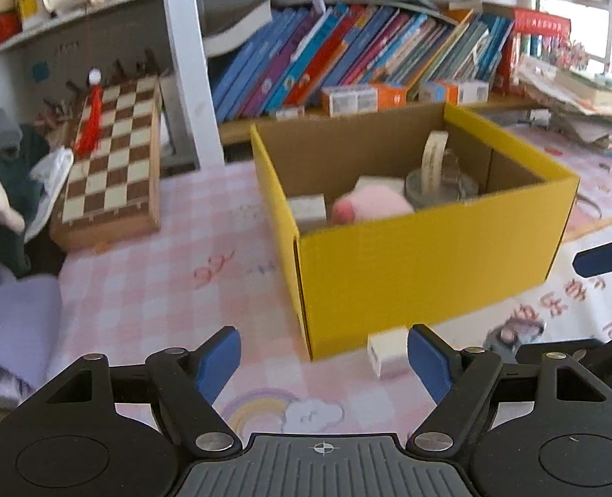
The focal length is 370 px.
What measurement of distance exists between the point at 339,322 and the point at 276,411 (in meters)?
0.077

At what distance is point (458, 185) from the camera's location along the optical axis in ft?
1.296

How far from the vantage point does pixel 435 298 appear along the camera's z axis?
26.6 cm

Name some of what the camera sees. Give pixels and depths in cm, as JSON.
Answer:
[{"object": "yellow box", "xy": [420, 257], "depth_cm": 23.4}]

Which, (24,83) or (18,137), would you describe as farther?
(24,83)

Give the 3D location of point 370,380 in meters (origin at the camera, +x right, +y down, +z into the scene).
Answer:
(0.046, 0.097, 0.259)

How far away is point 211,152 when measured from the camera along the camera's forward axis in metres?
0.562

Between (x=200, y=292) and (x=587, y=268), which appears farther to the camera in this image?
(x=200, y=292)

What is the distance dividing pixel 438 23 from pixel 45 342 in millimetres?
782

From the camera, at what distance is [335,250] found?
21.3cm

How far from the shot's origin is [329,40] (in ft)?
1.886

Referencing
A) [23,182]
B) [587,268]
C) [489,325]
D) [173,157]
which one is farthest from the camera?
[173,157]

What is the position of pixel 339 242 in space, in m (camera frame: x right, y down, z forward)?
(0.019, -0.003, 0.211)

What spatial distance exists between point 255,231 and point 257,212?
0.040m

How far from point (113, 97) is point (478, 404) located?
2.008ft

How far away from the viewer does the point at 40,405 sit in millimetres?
62

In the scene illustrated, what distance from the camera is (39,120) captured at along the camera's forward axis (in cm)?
58.7

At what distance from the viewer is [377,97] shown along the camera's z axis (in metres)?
0.600
